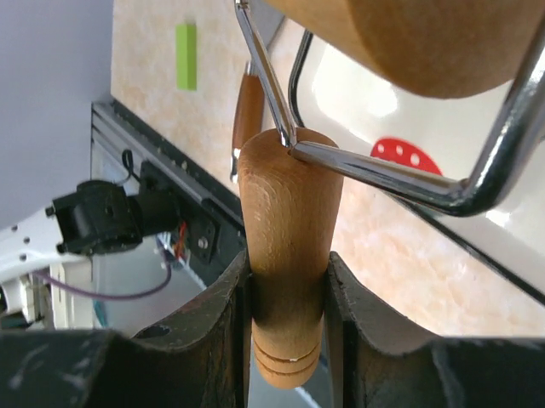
Input: What is the distance between the camera and point (438, 297)?
Output: 285 mm
Input: How far is point (293, 169) from me, looking through this camera?
Output: 90 mm
Input: What's the as-the-crow-flies distance from point (424, 314) to point (221, 20)?
Output: 365 mm
